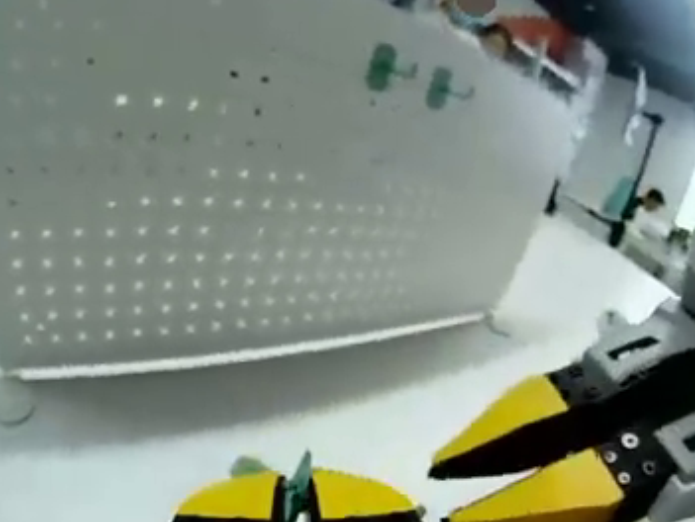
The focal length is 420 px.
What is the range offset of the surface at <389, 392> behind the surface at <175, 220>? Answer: Measured from the camera, the surface at <389, 392> sits behind the surface at <175, 220> by 14.7 centimetres.
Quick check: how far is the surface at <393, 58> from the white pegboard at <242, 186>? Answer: The estimated distance from the white pegboard at <242, 186> to the surface at <393, 58> is 17.5 centimetres.
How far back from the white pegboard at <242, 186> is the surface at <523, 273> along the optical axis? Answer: Subtracting the depth of the white pegboard at <242, 186> from that of the surface at <523, 273> gives 64.3 centimetres.
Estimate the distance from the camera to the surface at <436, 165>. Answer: The picture puts the surface at <436, 165> at a depth of 43.9 centimetres.
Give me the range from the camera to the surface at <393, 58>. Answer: The surface at <393, 58> sits 34.1 centimetres from the camera.
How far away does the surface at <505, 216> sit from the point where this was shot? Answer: Along the camera's viewing axis, the surface at <505, 216> is 57.1 centimetres out.
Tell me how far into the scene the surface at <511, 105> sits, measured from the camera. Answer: The estimated depth of the surface at <511, 105> from the camera is 46.1 centimetres.
